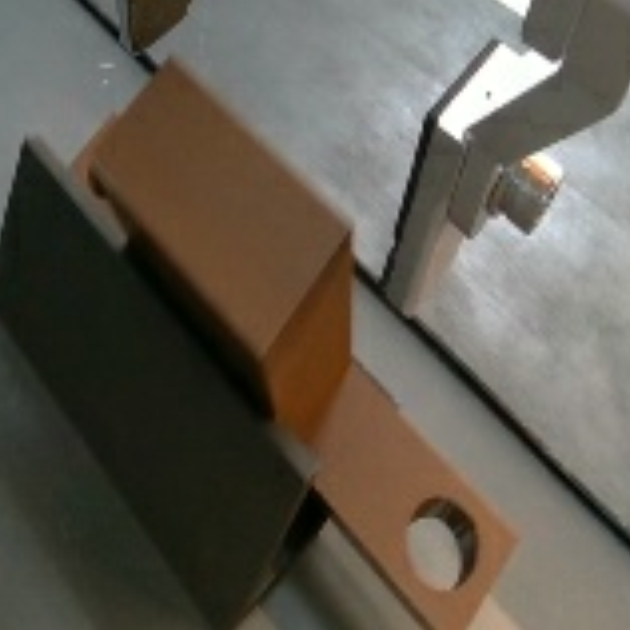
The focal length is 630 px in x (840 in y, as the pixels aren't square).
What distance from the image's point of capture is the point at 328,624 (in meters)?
0.200

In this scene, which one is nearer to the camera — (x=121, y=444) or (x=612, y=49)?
(x=612, y=49)

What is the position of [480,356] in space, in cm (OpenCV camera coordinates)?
(9.4, 1.7, 37.6)

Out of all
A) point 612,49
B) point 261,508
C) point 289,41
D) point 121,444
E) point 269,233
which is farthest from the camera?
point 289,41

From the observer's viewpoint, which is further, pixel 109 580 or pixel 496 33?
pixel 496 33

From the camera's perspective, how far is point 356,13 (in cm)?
45.7

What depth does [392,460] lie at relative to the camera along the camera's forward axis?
0.634ft

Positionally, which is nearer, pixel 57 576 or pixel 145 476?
pixel 57 576

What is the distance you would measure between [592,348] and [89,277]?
299 mm

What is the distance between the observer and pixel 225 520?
16.8 cm

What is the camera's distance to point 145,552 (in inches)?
6.98

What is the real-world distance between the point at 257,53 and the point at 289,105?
0.143 ft

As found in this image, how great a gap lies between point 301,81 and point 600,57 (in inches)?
14.35

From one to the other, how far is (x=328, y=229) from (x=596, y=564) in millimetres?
245

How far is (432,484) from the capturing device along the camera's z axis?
191 mm

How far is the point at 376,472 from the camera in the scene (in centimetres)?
19.3

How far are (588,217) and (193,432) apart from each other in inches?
12.43

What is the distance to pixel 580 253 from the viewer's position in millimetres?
396

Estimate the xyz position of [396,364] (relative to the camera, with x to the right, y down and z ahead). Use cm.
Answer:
(4.3, 2.0, 34.6)

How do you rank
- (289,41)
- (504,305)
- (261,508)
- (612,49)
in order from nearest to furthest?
(612,49)
(261,508)
(504,305)
(289,41)

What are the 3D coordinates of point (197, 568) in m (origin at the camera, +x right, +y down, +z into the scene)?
(-0.033, 0.053, 0.174)

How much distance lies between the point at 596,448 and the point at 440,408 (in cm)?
9.0

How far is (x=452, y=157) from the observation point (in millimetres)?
107
